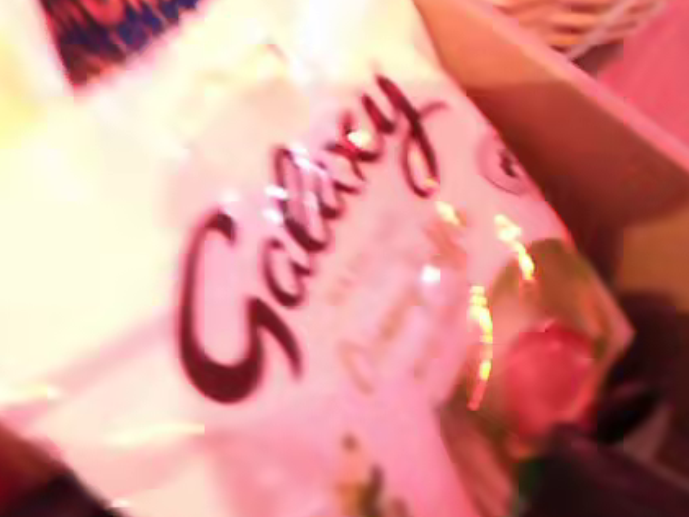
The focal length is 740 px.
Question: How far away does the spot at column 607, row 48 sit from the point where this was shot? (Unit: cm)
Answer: 25.7 centimetres.

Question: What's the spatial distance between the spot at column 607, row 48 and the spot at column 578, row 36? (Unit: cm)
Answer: 6.0 centimetres.

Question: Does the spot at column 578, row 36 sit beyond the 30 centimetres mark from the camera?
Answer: No.

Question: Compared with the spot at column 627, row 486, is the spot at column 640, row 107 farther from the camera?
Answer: Yes.

